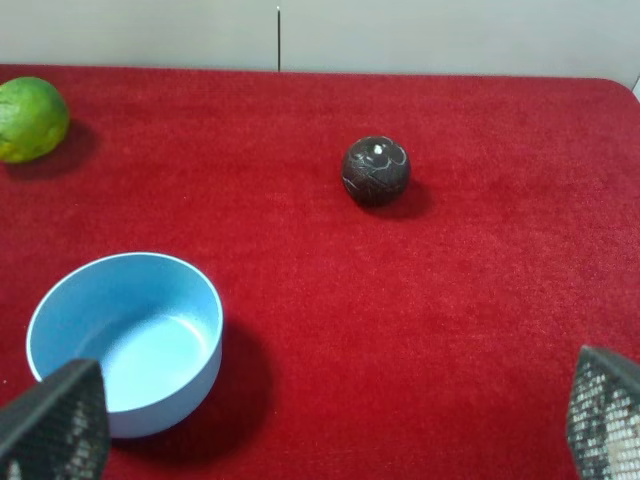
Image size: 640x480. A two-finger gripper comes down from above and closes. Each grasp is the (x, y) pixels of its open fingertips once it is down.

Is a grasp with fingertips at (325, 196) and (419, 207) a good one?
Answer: No

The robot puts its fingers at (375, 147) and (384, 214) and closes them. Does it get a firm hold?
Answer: Yes

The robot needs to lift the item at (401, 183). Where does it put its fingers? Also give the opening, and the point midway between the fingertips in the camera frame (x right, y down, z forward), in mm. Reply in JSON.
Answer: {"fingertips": [[329, 173], [420, 185]], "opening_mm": 78, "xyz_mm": [45, -52, 520]}

